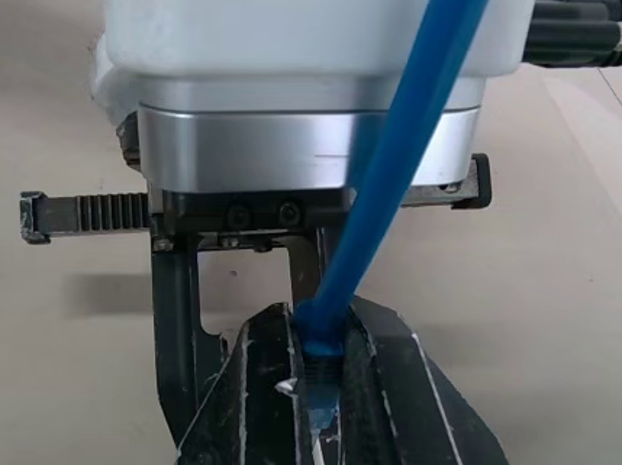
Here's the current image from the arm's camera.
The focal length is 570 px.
Relative to the surface at <500, 12>, how far back does the surface at <573, 328> sit?
Answer: My estimate is 120 mm.
Of the two, the surface at <183, 267> and the surface at <612, 105>, which one is farther back?
Answer: The surface at <612, 105>, I'd say.
Of the surface at <226, 187> and the surface at <519, 300>, which lies nearer to the camera?
Answer: The surface at <226, 187> sits closer.
Say whether the surface at <592, 265> is located less than 400 mm from the camera that shot this. (yes/no)
Answer: Yes
How much distance lies between the surface at <573, 328> and the surface at <612, 105>, point to point?
Answer: I get 139 mm.
Quick check: how far is the surface at <183, 267> from the surface at <500, 12>?
Answer: 75 mm or so.
Estimate the distance that separates the surface at <519, 300> and the surface at <592, 265>.
Answer: Roughly 41 mm.
